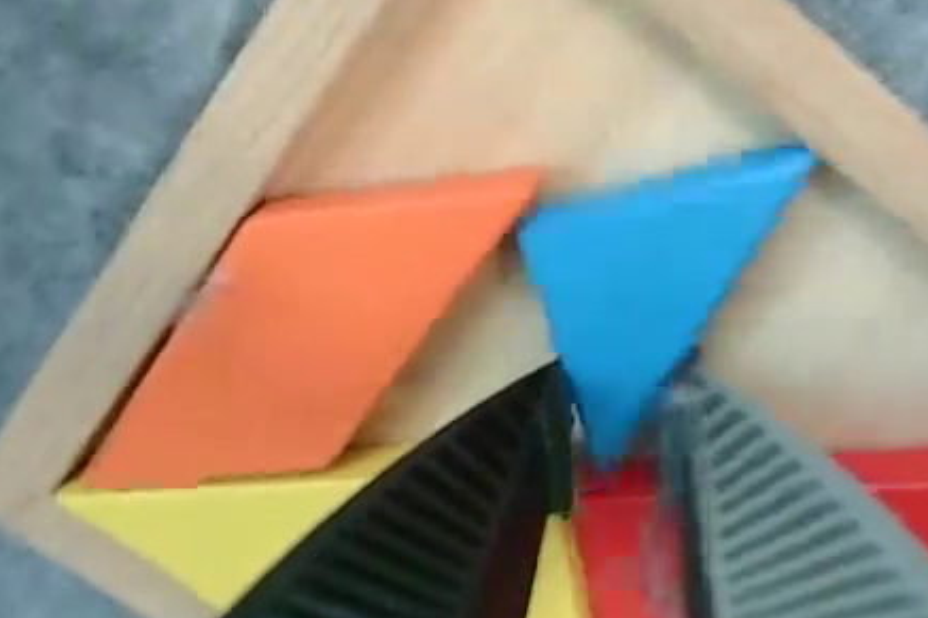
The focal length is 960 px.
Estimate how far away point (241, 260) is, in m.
0.111
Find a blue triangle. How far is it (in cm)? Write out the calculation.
Position in the image: (636, 262)
Edge pixels: (551, 205), (710, 311)
Apparent size = √((710 − 551)² + (311 − 205)²) = 191 px
Physical size ≈ 2.2 cm
Depth = focal length × physical size / apparent size = 960 × 2.2 / 191 = 11.1 cm
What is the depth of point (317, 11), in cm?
10.1
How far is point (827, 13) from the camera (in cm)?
10.4
